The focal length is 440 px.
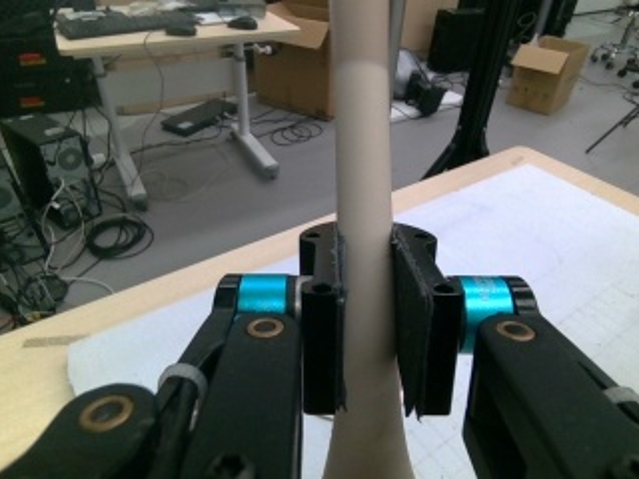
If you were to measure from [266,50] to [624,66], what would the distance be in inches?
123.63

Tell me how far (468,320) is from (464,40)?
361.2 cm

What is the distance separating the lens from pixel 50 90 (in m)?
2.33

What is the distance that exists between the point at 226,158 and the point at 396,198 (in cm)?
153.0

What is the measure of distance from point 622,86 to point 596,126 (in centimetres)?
100.6

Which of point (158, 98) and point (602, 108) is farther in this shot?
point (602, 108)

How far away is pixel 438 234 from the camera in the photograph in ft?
2.04

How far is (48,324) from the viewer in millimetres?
488

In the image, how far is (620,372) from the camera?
1.460 feet

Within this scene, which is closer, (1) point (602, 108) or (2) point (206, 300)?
(2) point (206, 300)

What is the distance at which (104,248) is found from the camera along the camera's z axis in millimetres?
1530

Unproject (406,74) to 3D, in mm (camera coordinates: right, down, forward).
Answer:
(530, -1006, 2640)

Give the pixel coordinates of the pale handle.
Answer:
[362, 150]

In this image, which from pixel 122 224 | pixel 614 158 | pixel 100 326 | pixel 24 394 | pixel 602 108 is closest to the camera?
pixel 24 394

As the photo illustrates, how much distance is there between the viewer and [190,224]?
1665mm

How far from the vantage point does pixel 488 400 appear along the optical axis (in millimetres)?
69

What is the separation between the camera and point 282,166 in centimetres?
205.3

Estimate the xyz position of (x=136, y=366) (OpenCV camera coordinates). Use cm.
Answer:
(-18.2, 12.7, 43.2)
